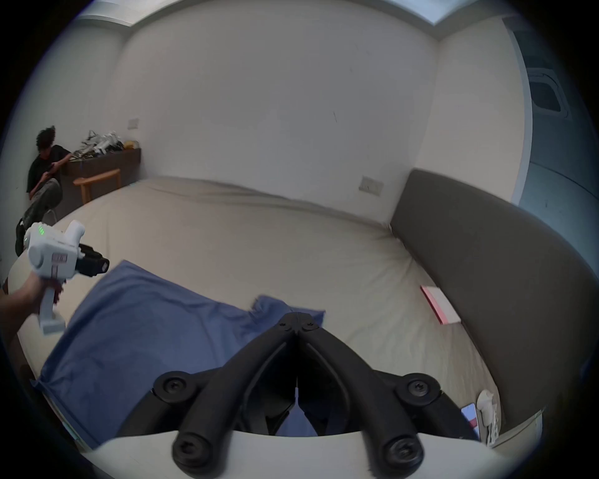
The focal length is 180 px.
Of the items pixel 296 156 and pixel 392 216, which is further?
pixel 392 216

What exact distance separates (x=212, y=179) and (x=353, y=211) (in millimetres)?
1109

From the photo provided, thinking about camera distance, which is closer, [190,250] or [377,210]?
[190,250]

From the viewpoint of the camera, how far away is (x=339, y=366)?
5.7 centimetres

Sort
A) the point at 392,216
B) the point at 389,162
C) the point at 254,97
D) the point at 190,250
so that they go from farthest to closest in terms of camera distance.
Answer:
the point at 392,216 → the point at 389,162 → the point at 254,97 → the point at 190,250

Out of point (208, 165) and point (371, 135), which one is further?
point (208, 165)

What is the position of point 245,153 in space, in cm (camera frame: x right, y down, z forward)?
(-37.6, -60.1, 111.1)

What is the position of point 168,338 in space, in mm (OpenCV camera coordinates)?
(-271, 203, 261)

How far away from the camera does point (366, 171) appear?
1.133 m

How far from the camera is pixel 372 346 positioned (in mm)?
367

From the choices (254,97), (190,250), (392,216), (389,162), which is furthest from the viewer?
(392,216)

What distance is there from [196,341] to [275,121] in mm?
1231

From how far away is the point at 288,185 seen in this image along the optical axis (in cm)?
121.4

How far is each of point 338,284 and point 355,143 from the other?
0.970 meters

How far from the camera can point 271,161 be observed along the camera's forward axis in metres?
1.137

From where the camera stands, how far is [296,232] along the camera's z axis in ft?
2.680

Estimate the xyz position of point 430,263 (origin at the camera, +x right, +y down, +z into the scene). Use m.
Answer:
(0.678, 0.122, 0.748)

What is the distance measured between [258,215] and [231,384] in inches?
34.15

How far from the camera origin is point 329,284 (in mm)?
551

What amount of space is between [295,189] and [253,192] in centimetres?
29.7

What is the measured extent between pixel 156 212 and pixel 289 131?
0.934m

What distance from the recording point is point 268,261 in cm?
57.8

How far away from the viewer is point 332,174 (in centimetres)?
116.3
